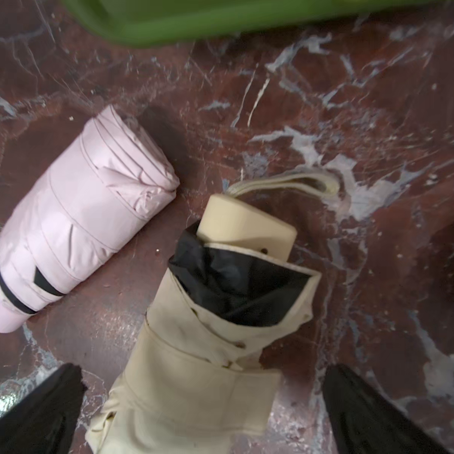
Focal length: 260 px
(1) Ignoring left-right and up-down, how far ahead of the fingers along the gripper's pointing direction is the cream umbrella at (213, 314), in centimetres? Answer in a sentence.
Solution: Measured along the approach axis, the fingertips are short of the cream umbrella at (213, 314) by 1.5 centimetres.
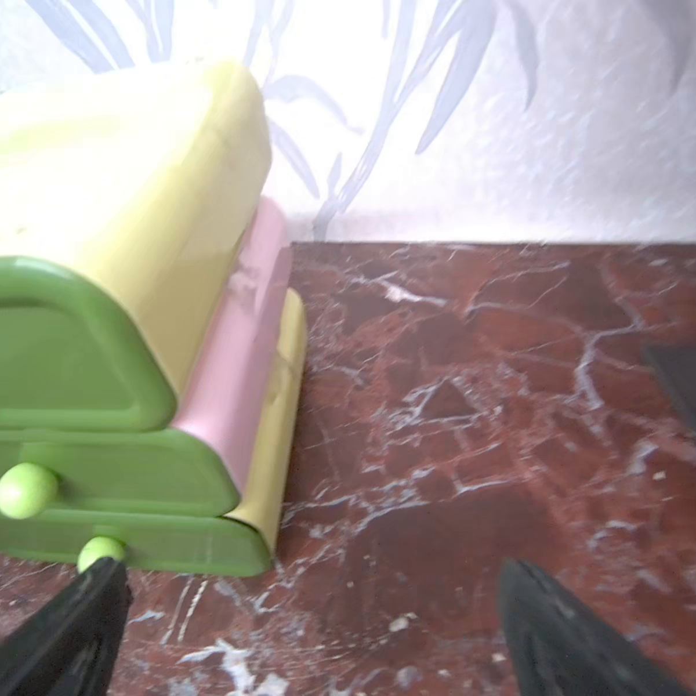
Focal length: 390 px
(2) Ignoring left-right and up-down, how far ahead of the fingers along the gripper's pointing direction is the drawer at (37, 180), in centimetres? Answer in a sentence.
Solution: Measured along the approach axis, the fingertips are short of the drawer at (37, 180) by 10.7 centimetres.
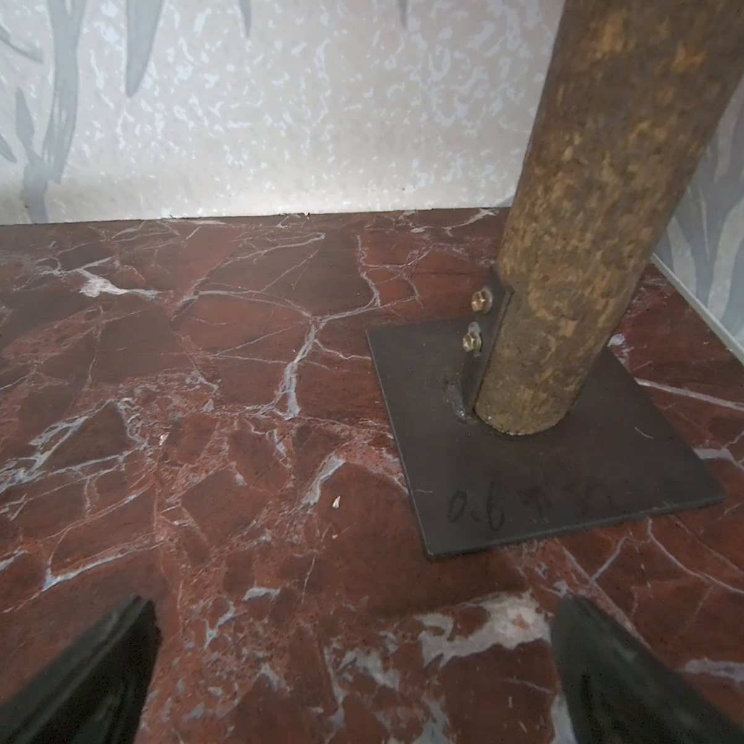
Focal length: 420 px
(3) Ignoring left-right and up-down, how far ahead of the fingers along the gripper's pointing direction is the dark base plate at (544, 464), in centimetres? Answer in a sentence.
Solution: Measured along the approach axis, the fingertips are short of the dark base plate at (544, 464) by 10.6 centimetres.
